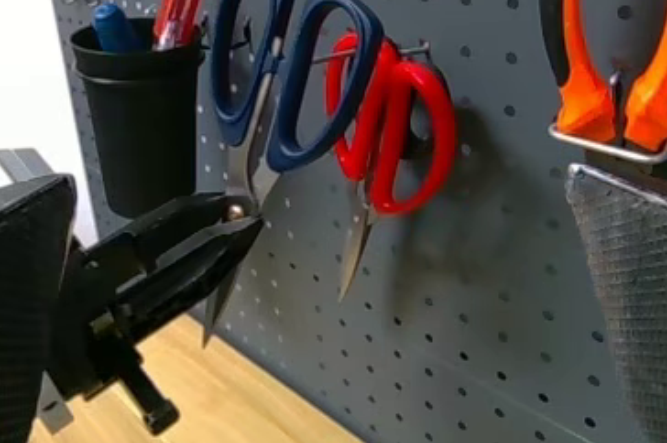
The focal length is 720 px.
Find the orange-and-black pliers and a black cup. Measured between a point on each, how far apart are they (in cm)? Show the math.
Orange-and-black pliers: pixel (587, 119), depth ≈ 26.5 cm
Black cup: pixel (140, 92), depth ≈ 43.0 cm
Offset across the image ≈ 19.2 cm
Depth offset = 43.0 - 26.5 = 16.5 cm
Straight-line distance = sqrt(offset across the image^2 + depth offset^2) = sqrt(19.2^2 + 16.5^2) = 25.3 cm
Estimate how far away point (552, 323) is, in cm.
35.3
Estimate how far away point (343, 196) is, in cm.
45.2
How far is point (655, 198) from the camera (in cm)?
8.3
